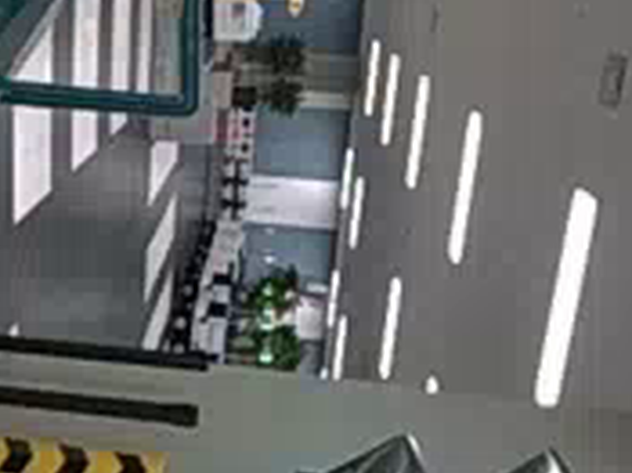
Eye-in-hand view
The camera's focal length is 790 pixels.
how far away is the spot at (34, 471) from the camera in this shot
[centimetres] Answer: approx. 245.6 centimetres
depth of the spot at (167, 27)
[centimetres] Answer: approx. 682.6 centimetres
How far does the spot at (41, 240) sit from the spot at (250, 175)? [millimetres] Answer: approx. 9310 millimetres
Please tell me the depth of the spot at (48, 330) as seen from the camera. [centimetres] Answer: approx. 383.5 centimetres
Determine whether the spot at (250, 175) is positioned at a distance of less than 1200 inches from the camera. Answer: yes
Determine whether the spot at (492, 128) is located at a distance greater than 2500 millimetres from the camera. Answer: yes
